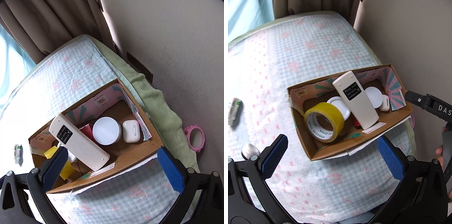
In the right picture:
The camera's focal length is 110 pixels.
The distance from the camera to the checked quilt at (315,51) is 35.6 cm.
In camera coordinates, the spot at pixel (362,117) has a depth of 27.4 cm.
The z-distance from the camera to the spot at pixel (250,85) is 28.2 cm.
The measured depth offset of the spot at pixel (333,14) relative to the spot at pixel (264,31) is 11.6 cm.
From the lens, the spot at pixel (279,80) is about 31.1 cm away.
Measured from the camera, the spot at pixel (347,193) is 27.9 cm away.
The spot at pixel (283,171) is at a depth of 26.4 cm.
